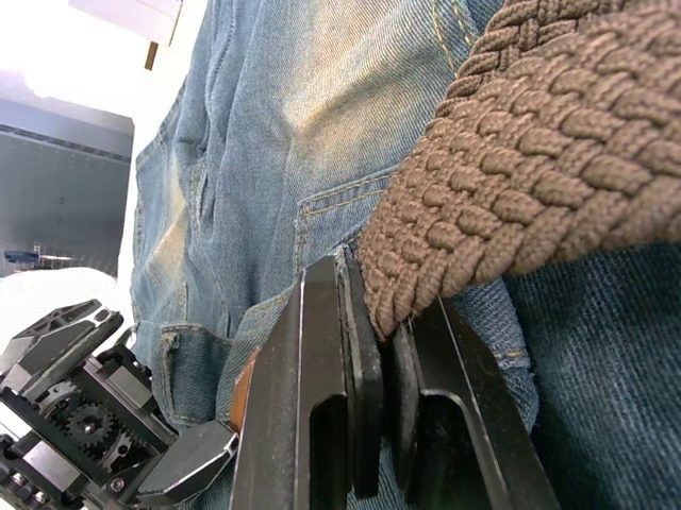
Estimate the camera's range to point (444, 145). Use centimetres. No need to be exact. 7
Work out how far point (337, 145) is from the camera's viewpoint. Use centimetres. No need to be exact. 16
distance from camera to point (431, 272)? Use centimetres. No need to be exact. 6
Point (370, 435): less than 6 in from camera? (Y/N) Y
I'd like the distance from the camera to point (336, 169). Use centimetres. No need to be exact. 16
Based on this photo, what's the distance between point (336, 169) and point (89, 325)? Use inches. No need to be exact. 5
